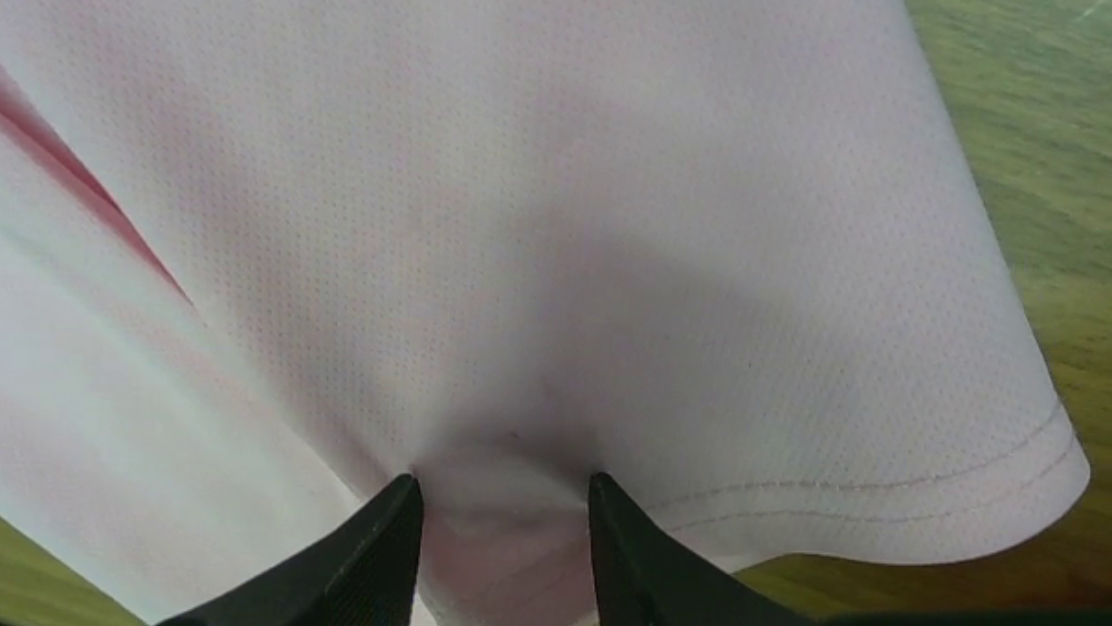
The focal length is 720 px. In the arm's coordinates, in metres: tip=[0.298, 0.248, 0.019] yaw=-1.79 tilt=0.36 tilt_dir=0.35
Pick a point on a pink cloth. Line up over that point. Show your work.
Pink cloth: pixel (507, 557)
Going straight down, the gripper lands at: (509, 463)
Gap right in the image ≈ -0.001 m
Gap up in the image ≈ -0.025 m
Image right, in the arm's axes = (cos(yaw), sin(yaw)) = (cos(-1.79), sin(-1.79)) = (-0.217, -0.976)
Image up, in the arm's axes = (-sin(yaw), cos(yaw)) = (0.976, -0.217)
Move = gap right × image right + gap up × image up = -0.001 × (-0.217, -0.976) + (-0.025) × (0.976, -0.217) = (-0.024, 0.006) m
Goal = tip + move = (0.298, 0.248) + (-0.024, 0.006) = (0.274, 0.254) m
Length of the move = √((-0.024)² + 0.006²) = 0.025 m
Lined up before the move (within 0.02 m)? 0.025 ≥ 0.02, so no
